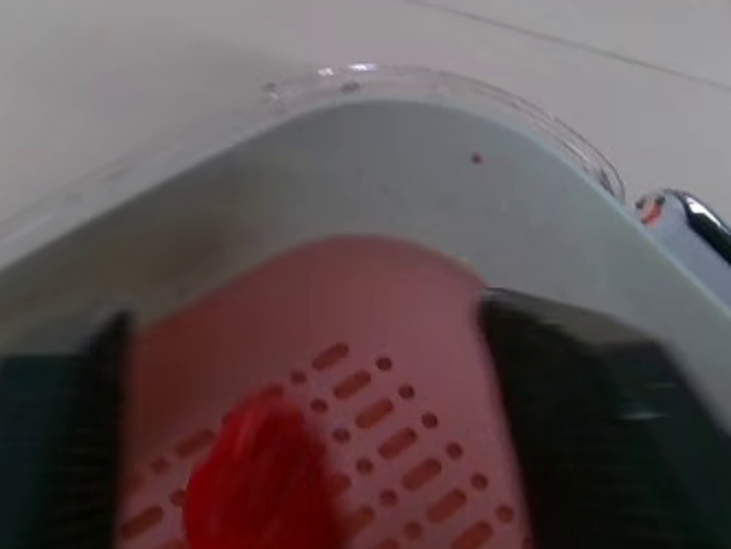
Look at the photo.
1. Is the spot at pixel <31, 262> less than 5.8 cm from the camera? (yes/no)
No
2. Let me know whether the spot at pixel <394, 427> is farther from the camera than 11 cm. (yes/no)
Yes
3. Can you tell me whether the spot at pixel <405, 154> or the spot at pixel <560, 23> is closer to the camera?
spot at pixel <405, 154>
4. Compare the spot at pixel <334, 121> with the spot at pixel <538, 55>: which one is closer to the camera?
spot at pixel <334, 121>
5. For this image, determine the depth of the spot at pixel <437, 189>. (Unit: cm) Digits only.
15.7
